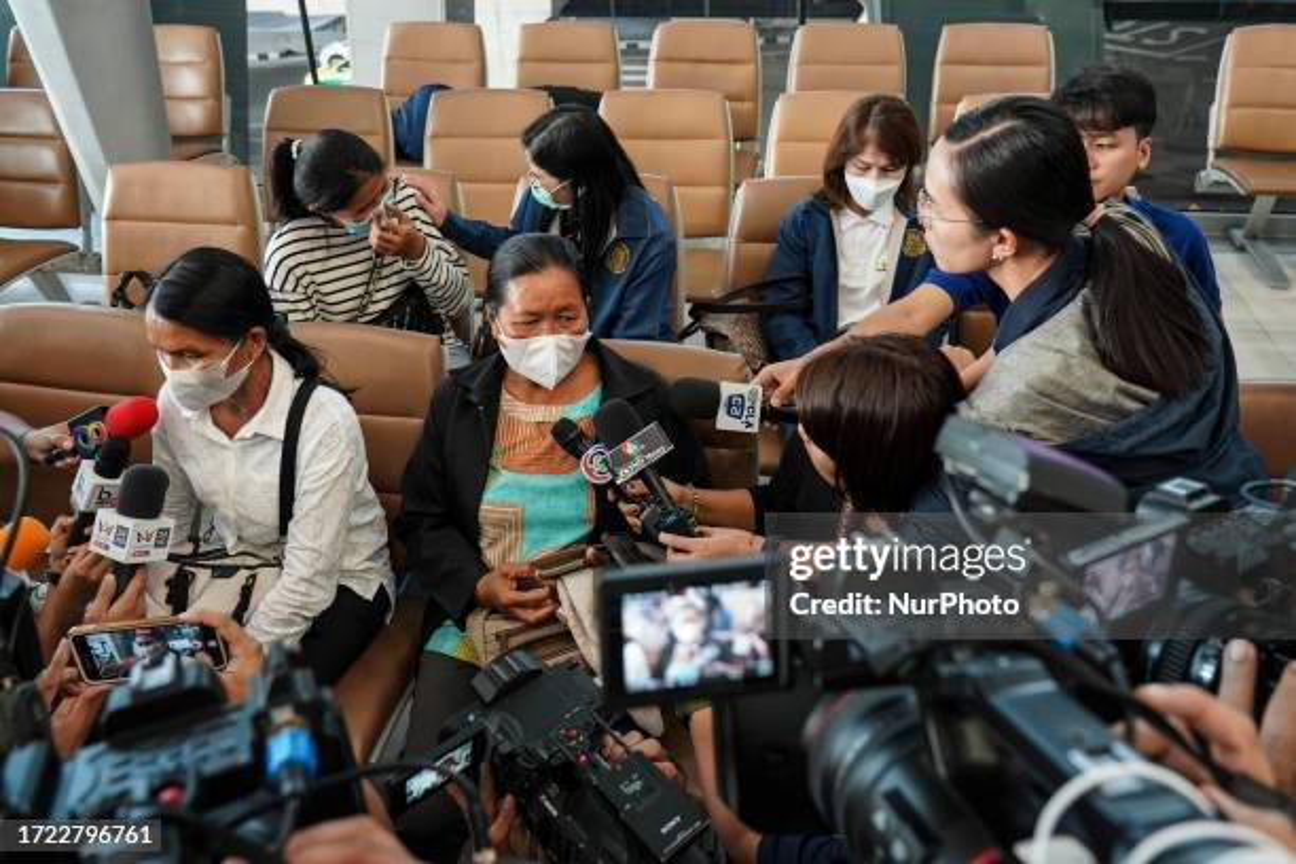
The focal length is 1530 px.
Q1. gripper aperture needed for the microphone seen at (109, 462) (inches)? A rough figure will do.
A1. It measures about 2 in.

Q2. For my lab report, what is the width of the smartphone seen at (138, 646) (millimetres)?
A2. The smartphone seen at (138, 646): about 65 mm.

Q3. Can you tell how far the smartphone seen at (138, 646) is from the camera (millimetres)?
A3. The smartphone seen at (138, 646) sits about 1783 mm away.

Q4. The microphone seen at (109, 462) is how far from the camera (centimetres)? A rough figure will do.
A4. The depth is 185 cm.

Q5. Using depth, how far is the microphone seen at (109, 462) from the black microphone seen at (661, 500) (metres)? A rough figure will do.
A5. I'd say 0.67 m.

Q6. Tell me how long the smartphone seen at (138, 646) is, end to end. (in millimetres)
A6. Best guess, 176 mm.

